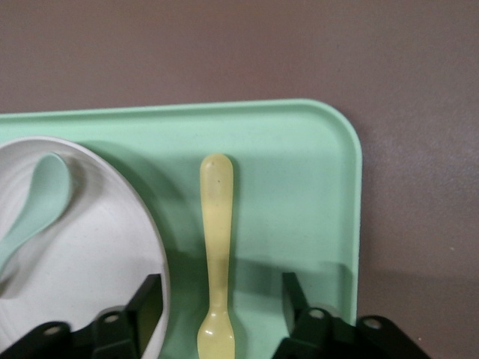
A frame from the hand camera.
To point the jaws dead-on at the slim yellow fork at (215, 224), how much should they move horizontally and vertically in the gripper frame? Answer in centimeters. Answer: The gripper should go 0.5 centimeters left and 2.9 centimeters up.
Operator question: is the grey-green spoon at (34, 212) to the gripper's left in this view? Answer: yes
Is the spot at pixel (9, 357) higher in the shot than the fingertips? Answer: No.
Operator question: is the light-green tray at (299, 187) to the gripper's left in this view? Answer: no
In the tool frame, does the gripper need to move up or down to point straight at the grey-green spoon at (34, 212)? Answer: For pointing at the grey-green spoon at (34, 212), the required vertical shift in the tool frame is up.
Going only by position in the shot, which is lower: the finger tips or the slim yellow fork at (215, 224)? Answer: The finger tips are lower in the shot.
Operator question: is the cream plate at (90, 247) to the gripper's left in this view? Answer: yes
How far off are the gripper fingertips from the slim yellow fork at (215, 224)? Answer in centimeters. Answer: Looks like 3.9 centimeters.
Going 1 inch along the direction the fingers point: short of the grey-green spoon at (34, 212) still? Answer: yes
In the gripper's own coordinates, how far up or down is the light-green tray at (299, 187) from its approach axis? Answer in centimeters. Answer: Shift 5.4 centimeters up.
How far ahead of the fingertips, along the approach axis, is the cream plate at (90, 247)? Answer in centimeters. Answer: Roughly 5.3 centimeters.
